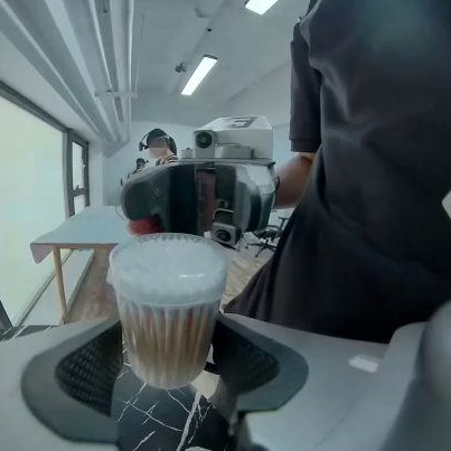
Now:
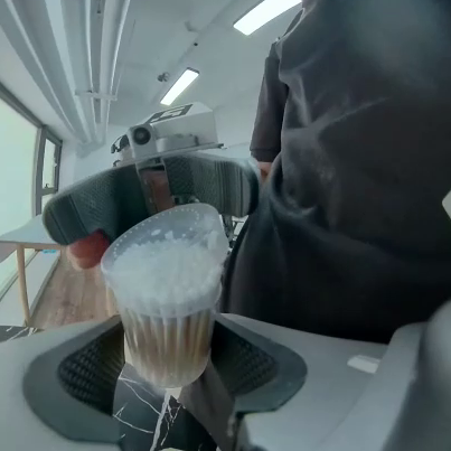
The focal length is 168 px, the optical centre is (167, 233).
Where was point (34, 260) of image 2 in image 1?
[69, 259]
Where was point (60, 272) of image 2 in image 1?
[95, 269]
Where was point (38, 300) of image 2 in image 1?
[75, 297]
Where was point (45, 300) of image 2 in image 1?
[81, 296]
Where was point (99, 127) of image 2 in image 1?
[122, 124]
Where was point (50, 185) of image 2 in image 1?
[81, 186]
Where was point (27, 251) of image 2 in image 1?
[63, 251]
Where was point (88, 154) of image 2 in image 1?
[115, 153]
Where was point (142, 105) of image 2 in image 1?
[163, 98]
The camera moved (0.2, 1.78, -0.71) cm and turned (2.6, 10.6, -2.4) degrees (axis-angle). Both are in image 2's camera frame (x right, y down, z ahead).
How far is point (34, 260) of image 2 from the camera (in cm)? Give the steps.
Same point in image 1: (69, 259)
Lens distortion: too large to triangulate
Depth by eye ≈ 180.0 cm
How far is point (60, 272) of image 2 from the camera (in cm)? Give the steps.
Same point in image 1: (95, 269)
Lens distortion: too large to triangulate
Depth by eye ≈ 184.3 cm
